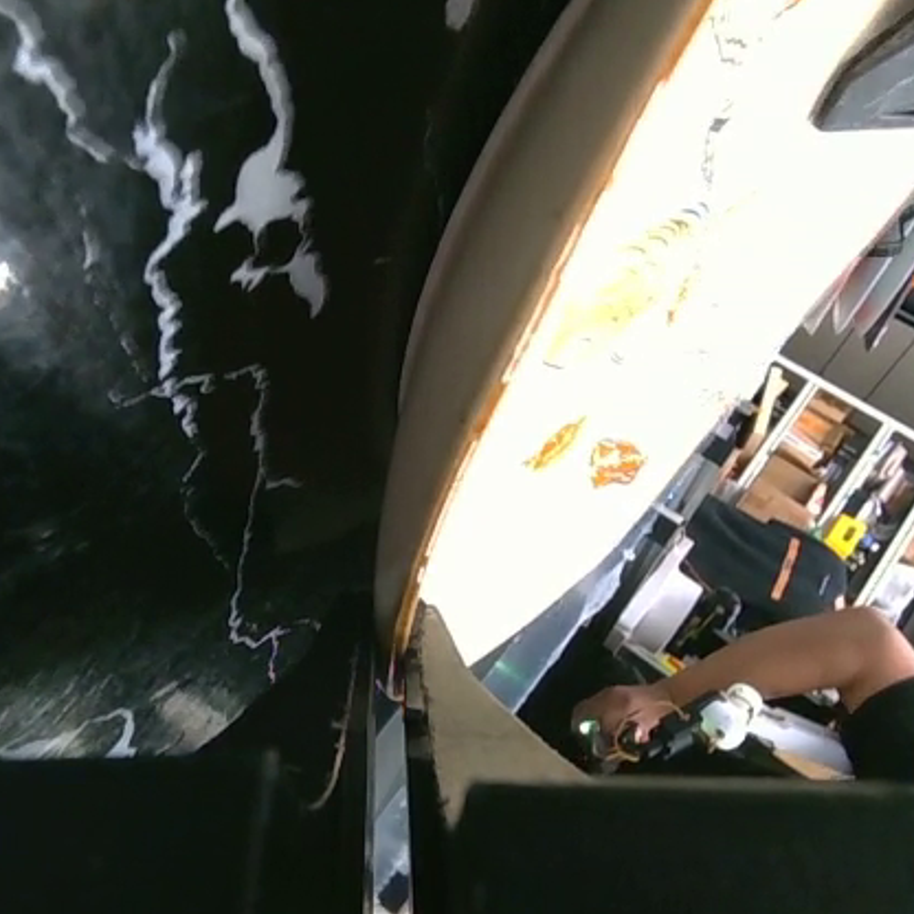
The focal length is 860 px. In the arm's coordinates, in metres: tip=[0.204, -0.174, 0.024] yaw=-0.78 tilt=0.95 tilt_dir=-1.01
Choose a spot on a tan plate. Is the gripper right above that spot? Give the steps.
Tan plate: at (633, 251)
Where the gripper would land: (320, 570)
Error right in the picture: about 0.077 m
Error up in the picture: about 0.026 m
Picture right, in the arm's axes = (cos(yaw), sin(yaw)) = (cos(-0.78), sin(-0.78)) = (0.711, -0.703)
Picture up, in the arm's axes = (-sin(yaw), cos(yaw)) = (0.703, 0.711)
Move = error right * picture right + error up * picture up = 0.077 * (0.711, -0.703) + 0.026 * (0.703, 0.711) = (0.073, -0.036) m
Target = tip + move = (0.204, -0.174) + (0.073, -0.036) = (0.277, -0.210) m
Length of the move = sqrt(0.073^2 + (-0.036)^2) = 0.081 m
Lined up (within 0.02 m)? 0.081 >= 0.02, so no
